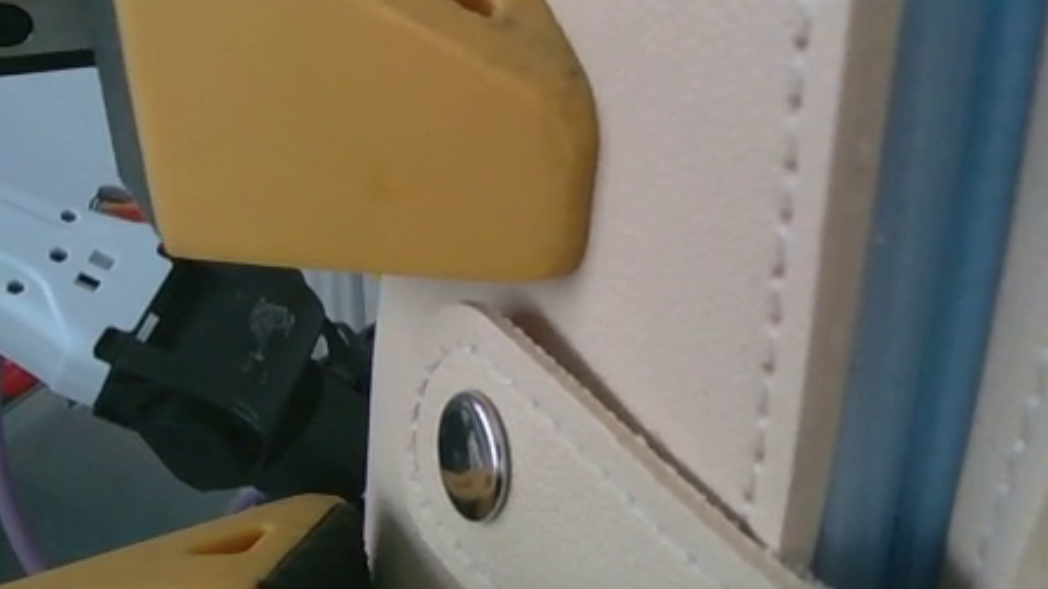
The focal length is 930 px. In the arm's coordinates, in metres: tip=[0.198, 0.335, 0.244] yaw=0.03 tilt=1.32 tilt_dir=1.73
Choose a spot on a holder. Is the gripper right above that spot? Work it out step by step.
Holder: at (674, 43)
Going straight down, the gripper lands at: (658, 539)
Gap right in the image ≈ 0.029 m
Gap up in the image ≈ -0.001 m
Image right, in the arm's axes = (cos(yaw), sin(yaw)) = (cos(0.03), sin(0.03)) = (1.000, 0.030)
Image up, in the arm's axes = (-sin(yaw), cos(yaw)) = (-0.030, 1.000)
Move = gap right * image right + gap up * image up = 0.029 * (1.000, 0.030) + (-0.001) * (-0.030, 1.000) = (0.029, 0.000) m
New position = tip + move = (0.198, 0.335) + (0.029, 0.000) = (0.227, 0.335) m
Length of the move = sqrt(0.029^2 + 0.000^2) = 0.029 m
Lined up (within 0.02 m)? 0.029 >= 0.02, so no
